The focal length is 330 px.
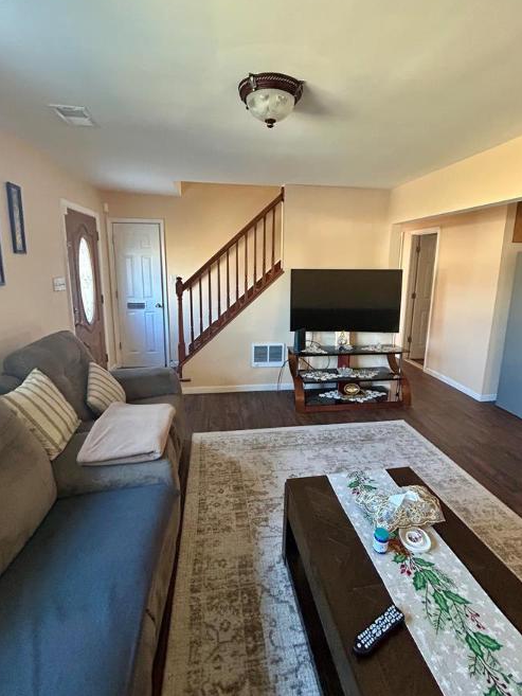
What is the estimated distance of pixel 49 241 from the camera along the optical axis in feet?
9.49

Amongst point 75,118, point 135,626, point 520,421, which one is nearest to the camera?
point 135,626

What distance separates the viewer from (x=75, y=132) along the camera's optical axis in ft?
7.24

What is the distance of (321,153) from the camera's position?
2496mm

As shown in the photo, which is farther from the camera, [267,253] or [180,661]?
[267,253]

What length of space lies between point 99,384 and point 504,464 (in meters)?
3.06

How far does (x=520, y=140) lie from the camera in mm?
2081

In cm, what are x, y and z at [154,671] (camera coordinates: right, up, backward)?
(-40, -122, -137)

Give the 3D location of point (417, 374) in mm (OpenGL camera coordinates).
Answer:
(2203, -350, -4653)

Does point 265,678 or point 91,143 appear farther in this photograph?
point 91,143

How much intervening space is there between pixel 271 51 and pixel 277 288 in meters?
2.64

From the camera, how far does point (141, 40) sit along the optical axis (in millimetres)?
1229

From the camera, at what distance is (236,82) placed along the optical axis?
150cm

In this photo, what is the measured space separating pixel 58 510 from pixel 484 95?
282 cm

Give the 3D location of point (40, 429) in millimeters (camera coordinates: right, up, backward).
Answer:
(-1043, -378, -1647)

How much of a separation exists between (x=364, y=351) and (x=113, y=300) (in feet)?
11.3

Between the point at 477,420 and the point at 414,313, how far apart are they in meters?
2.17

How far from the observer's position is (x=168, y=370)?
277 centimetres

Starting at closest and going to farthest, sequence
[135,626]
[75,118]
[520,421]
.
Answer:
1. [135,626]
2. [75,118]
3. [520,421]

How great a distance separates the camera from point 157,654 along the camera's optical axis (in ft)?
4.67

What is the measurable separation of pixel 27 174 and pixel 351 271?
301 centimetres

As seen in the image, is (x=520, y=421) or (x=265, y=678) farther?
(x=520, y=421)

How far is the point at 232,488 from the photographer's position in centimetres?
232
